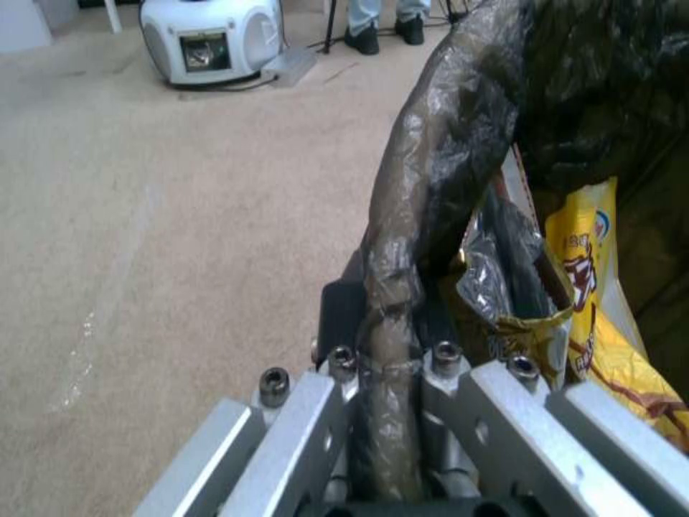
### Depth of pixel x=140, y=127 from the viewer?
107.5 cm

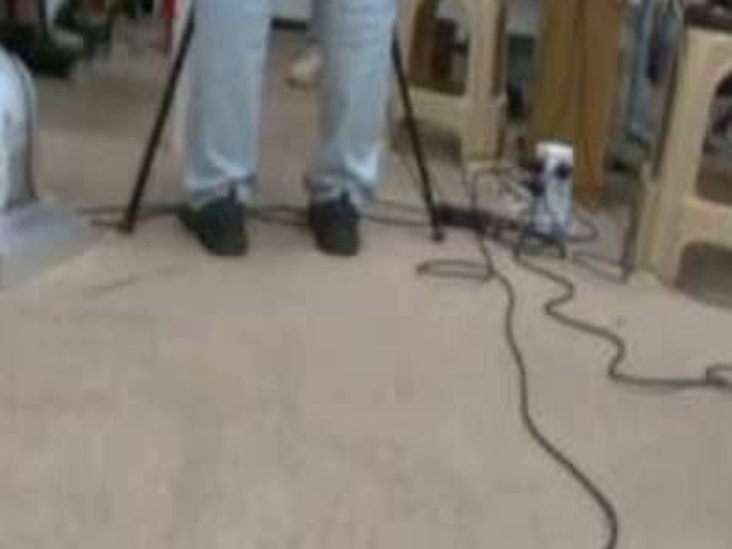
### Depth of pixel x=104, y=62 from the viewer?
297.7 cm

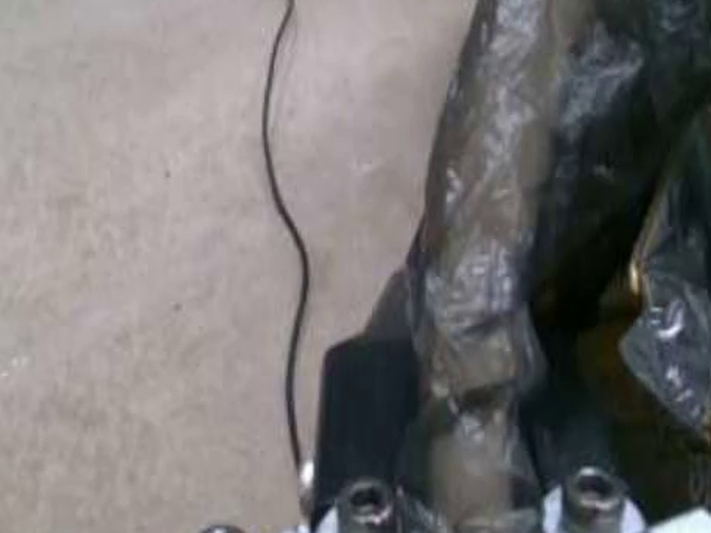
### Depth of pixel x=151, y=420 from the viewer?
63.6 cm

